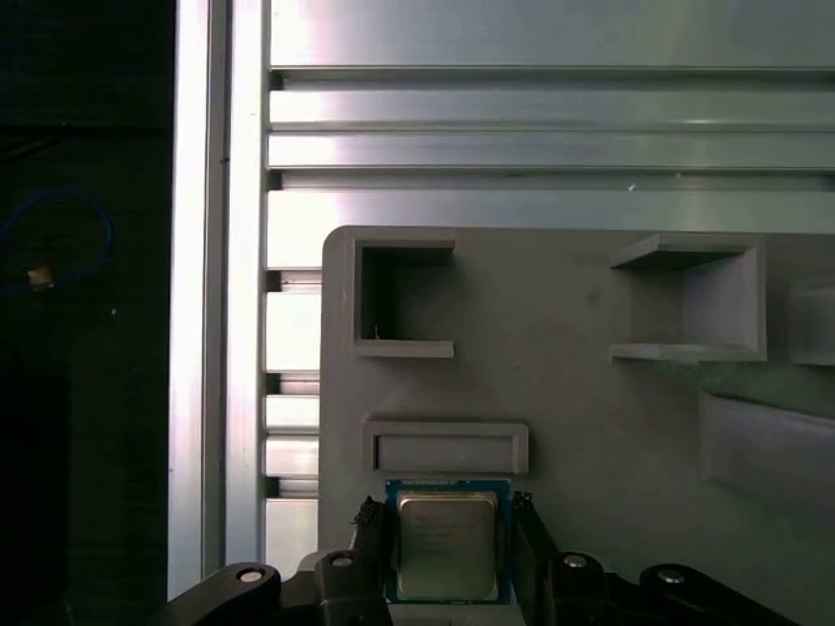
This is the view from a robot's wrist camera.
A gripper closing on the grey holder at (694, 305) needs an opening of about 1.8 in.
